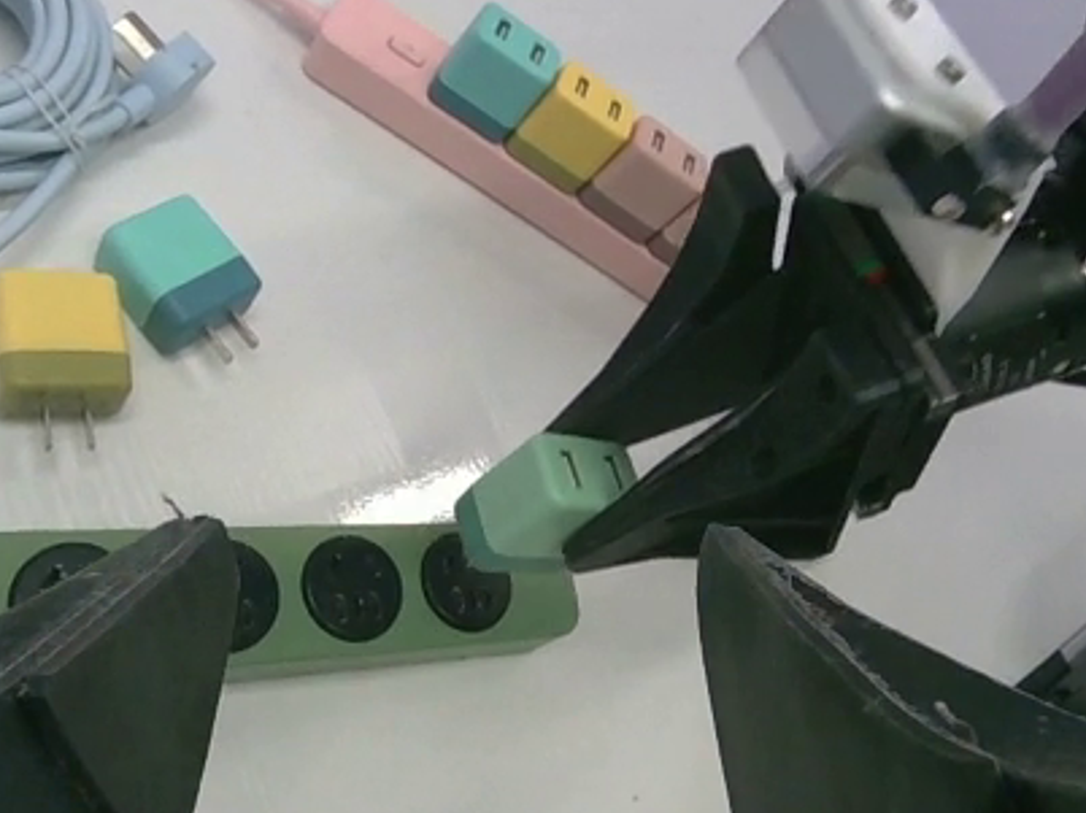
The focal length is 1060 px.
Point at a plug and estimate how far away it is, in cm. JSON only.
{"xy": [58, 330], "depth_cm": 34.2}
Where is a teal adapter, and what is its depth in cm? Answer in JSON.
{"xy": [501, 63], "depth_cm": 44.9}
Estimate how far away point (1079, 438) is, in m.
0.713
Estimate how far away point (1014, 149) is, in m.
0.198
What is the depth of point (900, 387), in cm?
23.7
